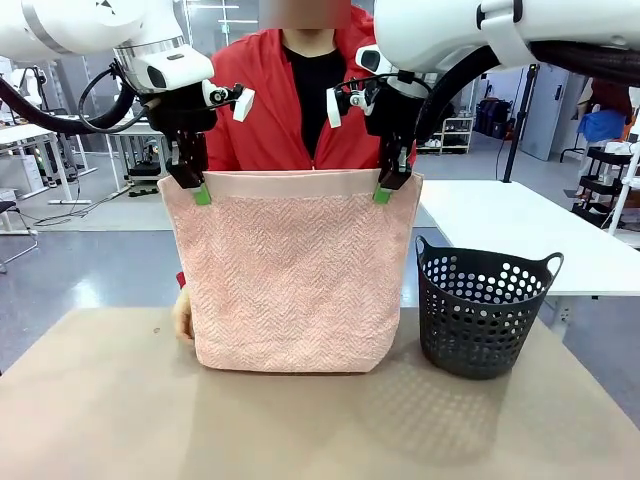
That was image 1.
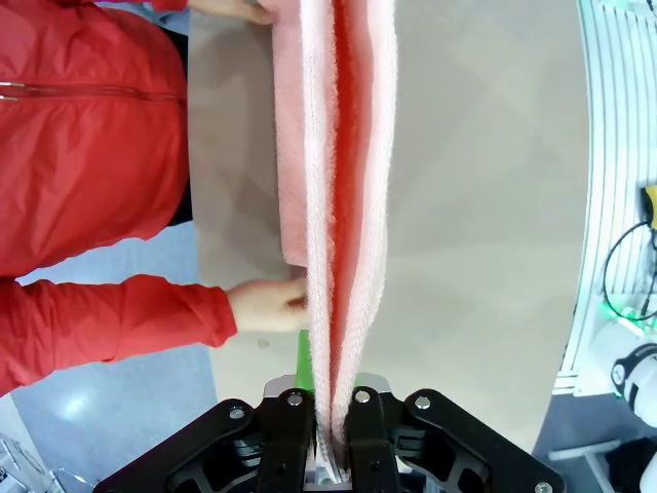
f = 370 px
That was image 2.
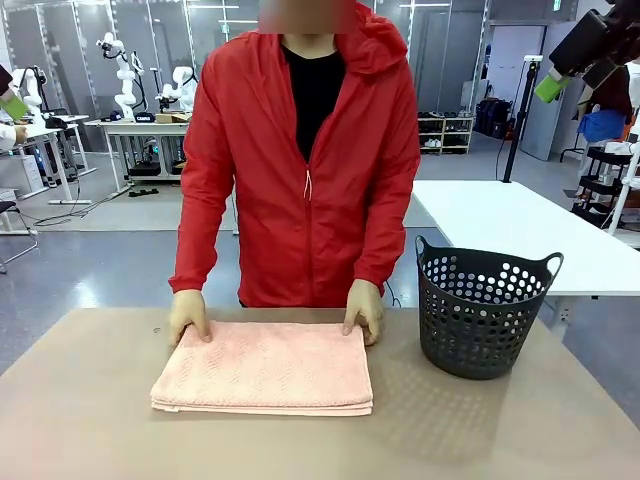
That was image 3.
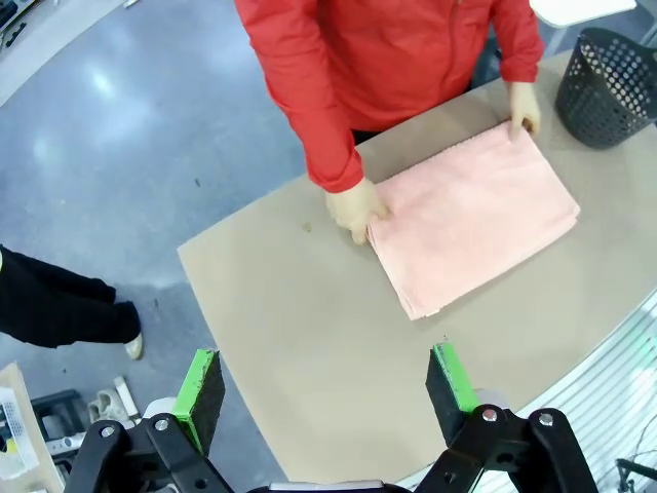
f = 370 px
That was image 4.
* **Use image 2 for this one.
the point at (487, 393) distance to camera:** 55 cm
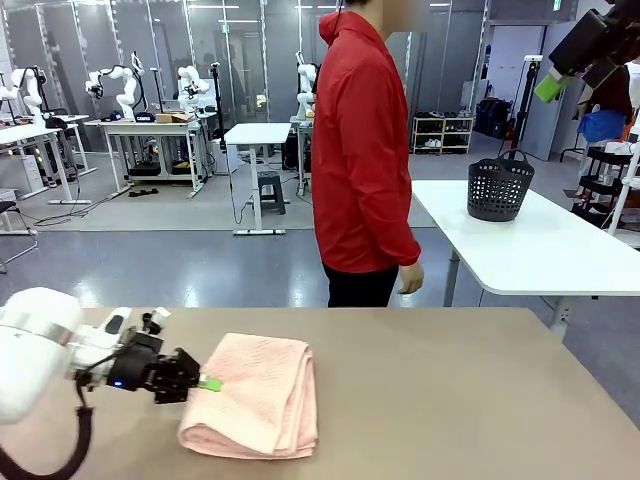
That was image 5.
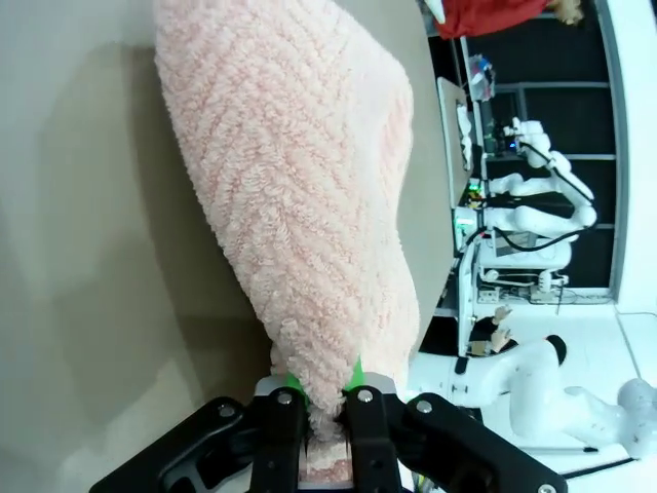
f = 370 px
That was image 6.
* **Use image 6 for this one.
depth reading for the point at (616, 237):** 360 cm
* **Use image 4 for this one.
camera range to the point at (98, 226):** 175 cm
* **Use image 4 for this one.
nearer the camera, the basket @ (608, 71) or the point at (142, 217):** the basket @ (608, 71)
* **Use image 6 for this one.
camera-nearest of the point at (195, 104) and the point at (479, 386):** the point at (195, 104)
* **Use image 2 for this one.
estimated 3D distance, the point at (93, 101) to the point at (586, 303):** 87 cm
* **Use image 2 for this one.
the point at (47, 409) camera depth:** 207 cm
